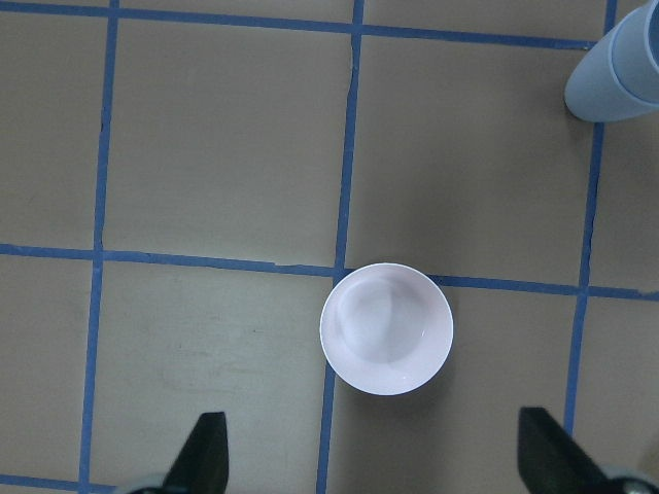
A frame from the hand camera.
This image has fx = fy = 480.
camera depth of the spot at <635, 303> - 47 cm
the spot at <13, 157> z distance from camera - 48 cm
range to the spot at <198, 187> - 48 cm
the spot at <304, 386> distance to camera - 48 cm
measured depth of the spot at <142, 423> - 49 cm
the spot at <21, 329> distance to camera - 49 cm
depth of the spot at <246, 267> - 48 cm
